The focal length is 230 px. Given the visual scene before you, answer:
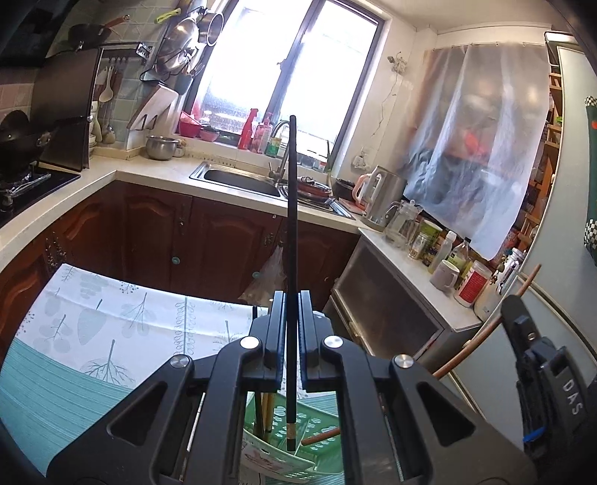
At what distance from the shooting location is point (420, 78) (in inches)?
47.22

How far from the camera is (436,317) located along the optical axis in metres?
0.578

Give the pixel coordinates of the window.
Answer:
(287,75)

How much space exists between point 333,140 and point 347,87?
0.440m

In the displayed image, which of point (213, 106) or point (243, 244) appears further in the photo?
point (213, 106)

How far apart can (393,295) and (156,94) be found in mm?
1286

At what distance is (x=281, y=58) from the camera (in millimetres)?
1195

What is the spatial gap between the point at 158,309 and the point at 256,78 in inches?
57.34

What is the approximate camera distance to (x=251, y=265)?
0.953m

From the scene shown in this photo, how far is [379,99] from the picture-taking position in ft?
4.331

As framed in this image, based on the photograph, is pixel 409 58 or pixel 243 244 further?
pixel 409 58

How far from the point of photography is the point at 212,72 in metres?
1.128

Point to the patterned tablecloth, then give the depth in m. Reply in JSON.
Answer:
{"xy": [111, 328], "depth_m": 0.297}

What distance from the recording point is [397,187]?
1053 mm

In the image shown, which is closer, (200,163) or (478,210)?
(478,210)

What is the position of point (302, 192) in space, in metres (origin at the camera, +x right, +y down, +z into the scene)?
(0.041, -0.220, 1.111)

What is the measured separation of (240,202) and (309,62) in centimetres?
120.1

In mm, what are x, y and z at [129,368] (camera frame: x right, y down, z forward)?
(-272, 217, 254)

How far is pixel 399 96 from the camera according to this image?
4.244ft
